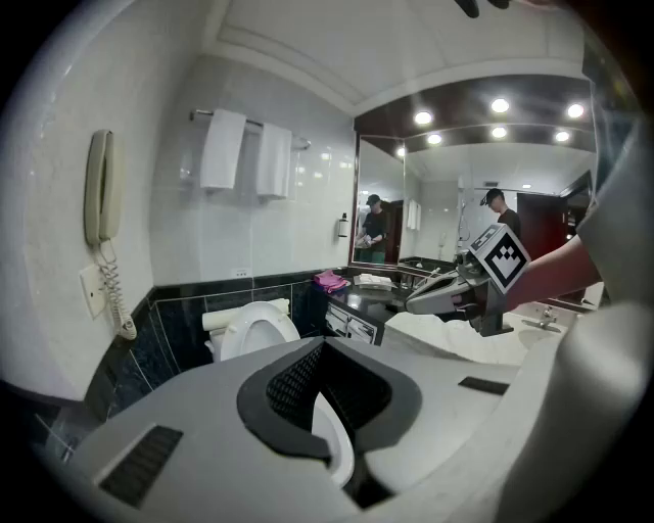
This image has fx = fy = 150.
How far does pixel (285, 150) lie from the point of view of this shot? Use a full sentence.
The z-distance from the camera to pixel (285, 150) is 0.640 m.
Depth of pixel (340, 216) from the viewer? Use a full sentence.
The camera is separated from pixel (340, 216) by 1.054 m.
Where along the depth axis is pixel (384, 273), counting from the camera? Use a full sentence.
In camera coordinates, pixel (384, 273) has a depth of 1.130 m.
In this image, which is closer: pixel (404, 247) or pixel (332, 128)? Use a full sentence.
Comparing pixel (404, 247) and pixel (332, 128), the smaller distance from the camera belongs to pixel (332, 128).
